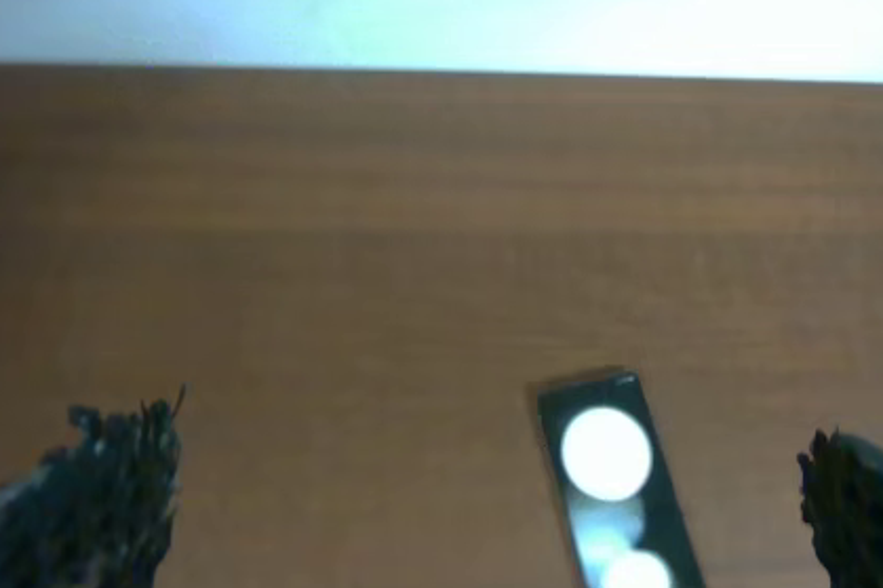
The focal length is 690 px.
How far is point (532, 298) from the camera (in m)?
0.48
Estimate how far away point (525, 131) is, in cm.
54.7
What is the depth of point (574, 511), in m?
0.41
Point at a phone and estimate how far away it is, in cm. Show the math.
Position in the image: (610, 466)
Endpoints: (564, 512), (670, 478)
Size in pixels = sqrt((670 - 564)**2 + (512 - 478)**2) = 111 px
Actual size ~ 7.0 cm
Distance from the camera = focal length * actual size / size in pixels = 690 * 7.0 / 111 = 43.5 cm
